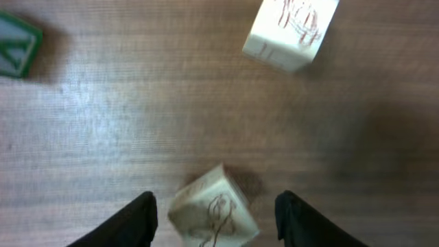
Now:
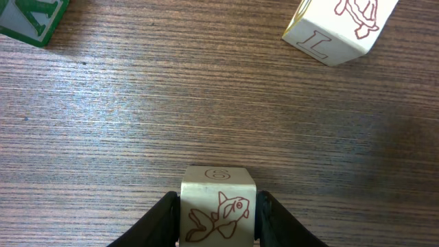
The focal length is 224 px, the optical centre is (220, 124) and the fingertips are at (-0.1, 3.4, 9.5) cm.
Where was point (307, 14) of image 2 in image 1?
[254, 29]
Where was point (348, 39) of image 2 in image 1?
[293, 49]
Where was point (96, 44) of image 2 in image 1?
[70, 71]
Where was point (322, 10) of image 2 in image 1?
[267, 25]
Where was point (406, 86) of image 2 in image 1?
[363, 84]
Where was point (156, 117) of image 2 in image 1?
[132, 134]
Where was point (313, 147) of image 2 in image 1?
[283, 149]
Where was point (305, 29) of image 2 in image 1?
[257, 42]
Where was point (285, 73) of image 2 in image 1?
[249, 82]
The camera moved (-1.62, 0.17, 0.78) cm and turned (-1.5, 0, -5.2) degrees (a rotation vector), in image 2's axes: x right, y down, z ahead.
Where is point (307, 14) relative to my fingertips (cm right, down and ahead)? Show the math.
In image 1: (254, 29)
Lens distortion: small
With the camera's turn undone = (254, 29) rotated by (1.5, 0, 5.2) degrees = (263, 26)
Shift in x = 263 - 307 = -44 px
Pixels from centre = 263 - 220 = 43 px
Depth = (focal length * move right - pixels from centre * move ahead) / shift = (224 * (-1.62) - 43 * 0.78) / (-44) = (-362.88 - 33.54) / (-44) = -396.42 / (-44) = 9.0 cm
Right of the camera = (x - centre x) * depth / focal length = (307 - 220) * 9.0 / 224 = 3.5 cm
Down from the camera = (y - centre y) * depth / focal length = (14 - 124) * 9.0 / 224 = -4.4 cm
From the fingertips = (right, down, depth) - fingertips = (3.5, -4.4, 9.0) - (-0.1, 3.4, 9.5) = (3.6, -7.8, -0.5) cm
Would the fingertips close on that exact spot? no
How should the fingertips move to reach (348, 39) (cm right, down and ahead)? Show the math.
In image 1: (293, 49)
Lens distortion: small
With the camera's turn undone = (293, 49) rotated by (1.5, 0, 5.2) degrees = (300, 49)
Shift in x = 300 - 348 = -48 px
Pixels from centre = 300 - 220 = 80 px
Depth = (focal length * move right - pixels from centre * move ahead) / shift = (224 * (-1.62) - 80 * 0.78) / (-48) = (-362.88 - 62.4) / (-48) = -425.28 / (-48) = 8.9 cm
Right of the camera = (x - centre x) * depth / focal length = (348 - 220) * 8.9 / 224 = 5.1 cm
Down from the camera = (y - centre y) * depth / focal length = (39 - 124) * 8.9 / 224 = -3.4 cm
From the fingertips = (right, down, depth) - fingertips = (5.1, -3.4, 8.9) - (-0.1, 3.4, 9.5) = (5.2, -6.8, -0.6) cm
Would the fingertips close on that exact spot? no
